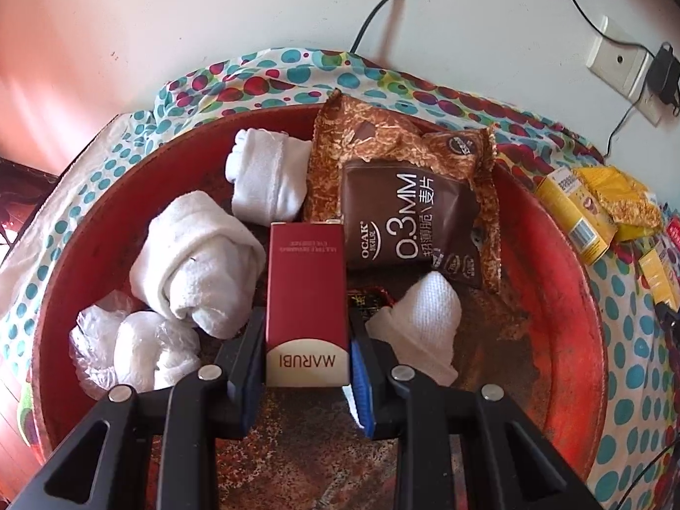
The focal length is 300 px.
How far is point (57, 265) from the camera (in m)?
0.12
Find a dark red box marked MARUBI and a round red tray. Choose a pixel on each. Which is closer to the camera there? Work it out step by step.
Dark red box marked MARUBI: pixel (304, 294), depth ≈ 10.2 cm
Round red tray: pixel (550, 240), depth ≈ 15.8 cm
Depths: 10.2 < 15.8
Closer to the camera: dark red box marked MARUBI
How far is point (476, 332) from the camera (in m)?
0.15
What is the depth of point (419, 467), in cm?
4.3
